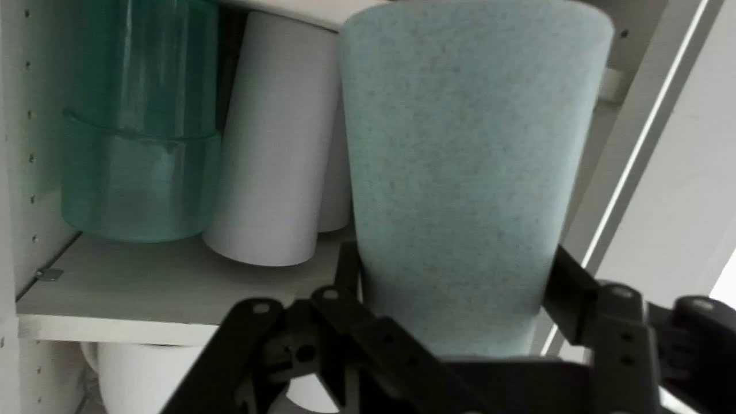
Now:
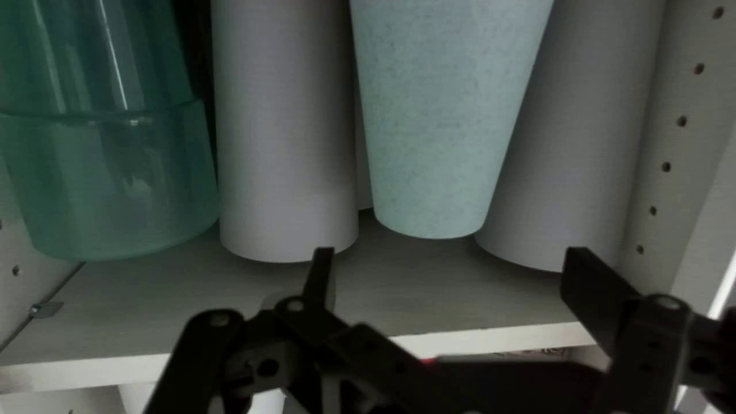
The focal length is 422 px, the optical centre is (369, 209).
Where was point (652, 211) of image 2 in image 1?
hidden
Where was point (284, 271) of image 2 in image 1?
[251, 273]
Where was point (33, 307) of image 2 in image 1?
[38, 271]
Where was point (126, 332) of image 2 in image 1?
[120, 302]
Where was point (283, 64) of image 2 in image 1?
[286, 118]
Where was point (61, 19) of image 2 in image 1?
[139, 64]
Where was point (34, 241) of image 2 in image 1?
[68, 218]
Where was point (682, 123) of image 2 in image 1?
hidden
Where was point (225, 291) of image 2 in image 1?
[202, 282]
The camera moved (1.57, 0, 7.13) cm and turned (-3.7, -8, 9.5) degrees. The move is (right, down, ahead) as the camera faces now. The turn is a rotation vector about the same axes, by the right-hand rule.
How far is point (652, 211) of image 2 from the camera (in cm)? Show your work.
Same point in image 1: hidden, so can't triangulate
Depth by eye ≈ 21.4 cm
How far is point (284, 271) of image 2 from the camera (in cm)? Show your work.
Same point in image 1: (251, 273)
Lens distortion: small
Corrected for the turn = (251, 273) rotated by (3.7, 8, -9.5) degrees = (322, 257)
Disparity in x = 322 − 284 = 38 px
Pixels from centre = 322 − 369 = -47 px
Depth = (focal length × move right − pixels from centre × move ahead) ÷ disparity = (422 × 1.57 − (-47) × 7.13) ÷ 38 = (662.54 − (-335.11)) ÷ 38 = 997.65 ÷ 38 = 26.3 cm
